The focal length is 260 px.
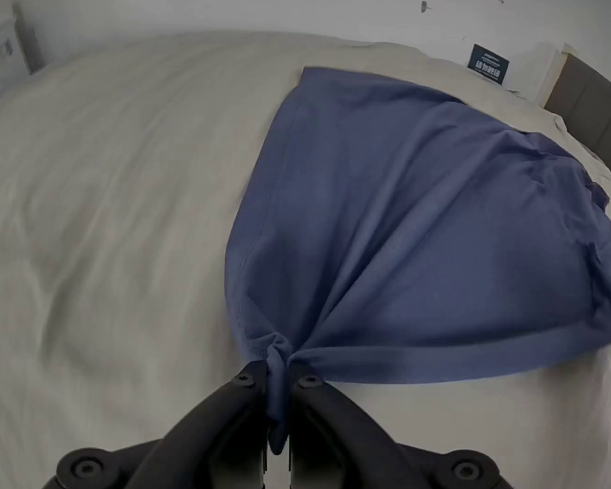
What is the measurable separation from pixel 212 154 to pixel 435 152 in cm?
21.7

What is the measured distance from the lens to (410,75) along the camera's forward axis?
17.36 inches

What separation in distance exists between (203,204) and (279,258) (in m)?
0.077

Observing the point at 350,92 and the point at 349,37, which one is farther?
the point at 349,37

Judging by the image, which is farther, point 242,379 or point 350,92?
point 350,92

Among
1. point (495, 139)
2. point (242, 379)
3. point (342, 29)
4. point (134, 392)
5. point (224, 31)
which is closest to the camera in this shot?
point (242, 379)

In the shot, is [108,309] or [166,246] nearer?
[108,309]

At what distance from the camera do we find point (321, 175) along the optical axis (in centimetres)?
21.0

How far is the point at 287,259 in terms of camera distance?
16.3 cm

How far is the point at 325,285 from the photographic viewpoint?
158 mm

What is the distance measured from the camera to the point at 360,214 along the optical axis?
7.49 inches

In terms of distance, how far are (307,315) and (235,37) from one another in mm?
719

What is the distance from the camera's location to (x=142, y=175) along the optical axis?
197mm

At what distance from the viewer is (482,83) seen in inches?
22.81

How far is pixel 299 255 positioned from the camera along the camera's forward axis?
16.7 centimetres

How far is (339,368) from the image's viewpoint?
120 mm

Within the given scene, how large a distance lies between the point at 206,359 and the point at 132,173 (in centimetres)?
17.9

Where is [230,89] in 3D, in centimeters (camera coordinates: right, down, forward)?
(-9.6, -20.9, 30.3)

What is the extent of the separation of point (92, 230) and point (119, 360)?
109 mm

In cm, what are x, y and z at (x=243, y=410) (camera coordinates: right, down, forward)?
(-1.8, 5.1, 6.8)

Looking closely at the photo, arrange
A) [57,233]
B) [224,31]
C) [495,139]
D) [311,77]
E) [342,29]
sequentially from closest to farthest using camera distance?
[57,233]
[495,139]
[311,77]
[224,31]
[342,29]

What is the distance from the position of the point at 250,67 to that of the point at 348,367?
44.3 cm

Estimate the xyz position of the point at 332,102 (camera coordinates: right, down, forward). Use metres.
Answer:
(0.036, -0.172, 0.288)
